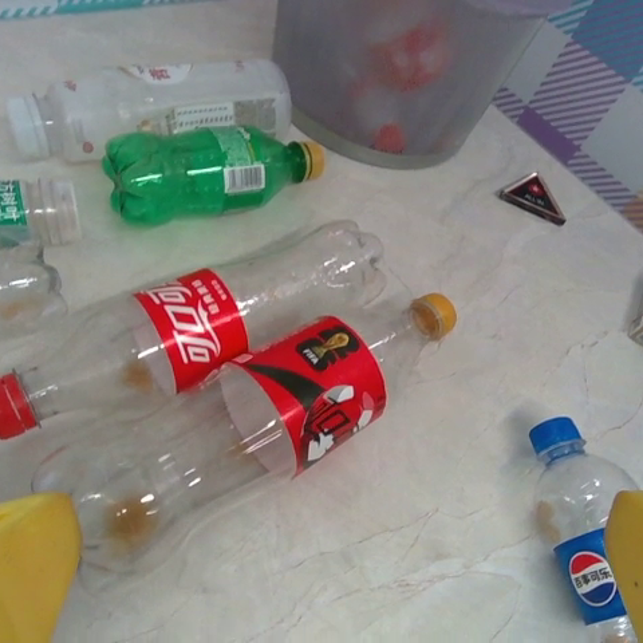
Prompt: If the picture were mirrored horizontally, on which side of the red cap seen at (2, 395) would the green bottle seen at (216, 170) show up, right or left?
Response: left

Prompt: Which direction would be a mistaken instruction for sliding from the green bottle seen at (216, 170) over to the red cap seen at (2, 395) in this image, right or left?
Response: right

